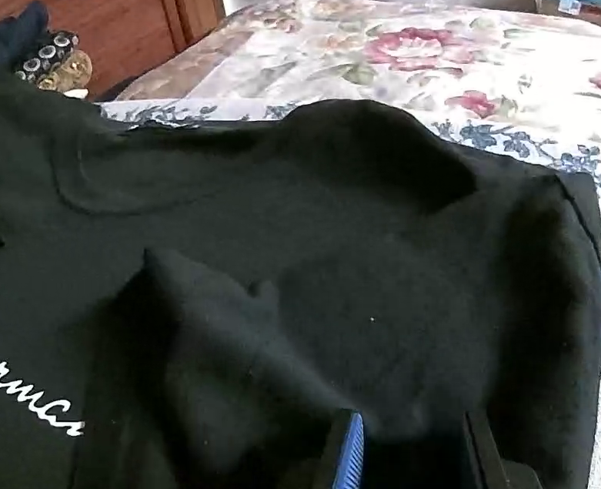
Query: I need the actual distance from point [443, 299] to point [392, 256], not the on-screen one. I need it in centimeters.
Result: 2.6cm
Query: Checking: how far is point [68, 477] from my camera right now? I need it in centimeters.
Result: 13.4cm
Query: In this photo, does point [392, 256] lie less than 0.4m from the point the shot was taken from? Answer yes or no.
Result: yes
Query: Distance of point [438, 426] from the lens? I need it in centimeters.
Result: 11.8cm
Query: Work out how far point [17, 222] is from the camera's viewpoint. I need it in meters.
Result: 0.222m
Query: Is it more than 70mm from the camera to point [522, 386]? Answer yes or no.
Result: yes
